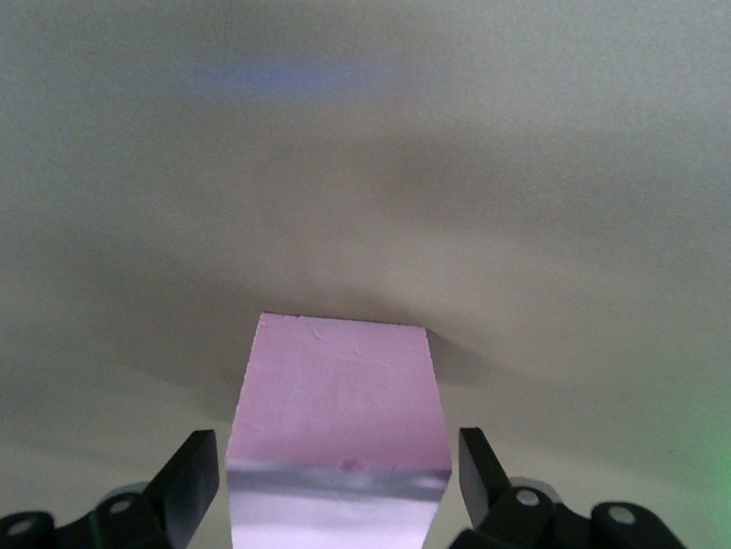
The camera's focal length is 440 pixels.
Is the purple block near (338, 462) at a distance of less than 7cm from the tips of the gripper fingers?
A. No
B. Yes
B
